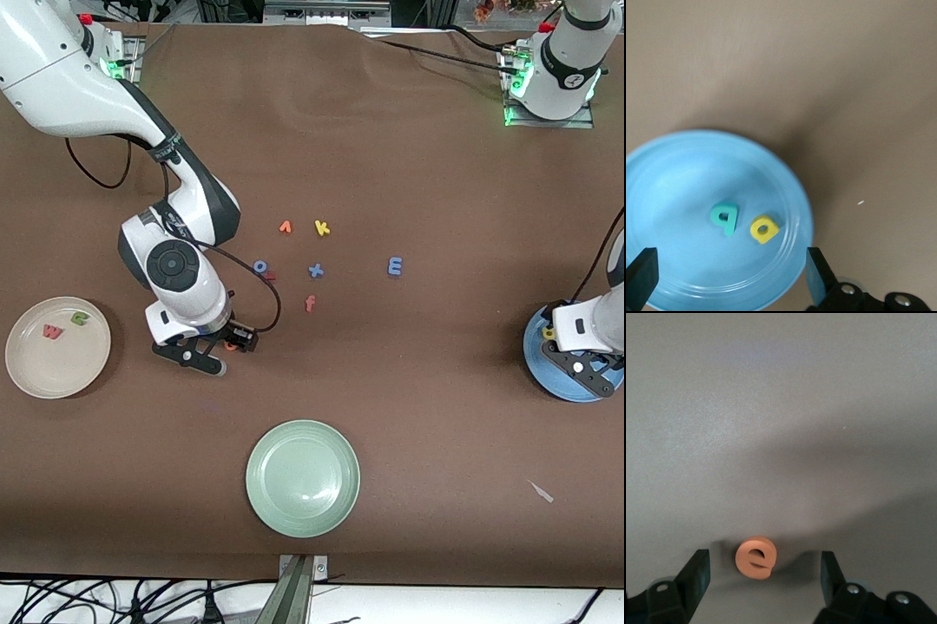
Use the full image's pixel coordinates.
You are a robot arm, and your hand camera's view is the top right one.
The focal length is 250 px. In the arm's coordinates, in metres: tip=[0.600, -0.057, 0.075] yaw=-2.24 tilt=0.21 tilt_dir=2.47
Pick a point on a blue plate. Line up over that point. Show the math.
Blue plate: pixel (637, 194)
Going straight down, the gripper lands at: (737, 198)
Offset right in the image: about -0.095 m
Offset up in the image: about 0.006 m
Image right, in the arm's axes = (cos(yaw), sin(yaw)) = (cos(-2.24), sin(-2.24)) = (-0.620, -0.784)
Image up, in the arm's axes = (-sin(yaw), cos(yaw)) = (0.784, -0.620)
Move = offset right * image right + offset up * image up = -0.095 * (-0.620, -0.784) + 0.006 * (0.784, -0.620) = (0.064, 0.071) m
New position = tip + move = (0.600, -0.057) + (0.064, 0.071) = (0.664, 0.014) m
Distance to move = sqrt(0.064^2 + 0.071^2) = 0.096 m
Lined up to begin with (within 0.02 m)? 0.096 >= 0.02, so no
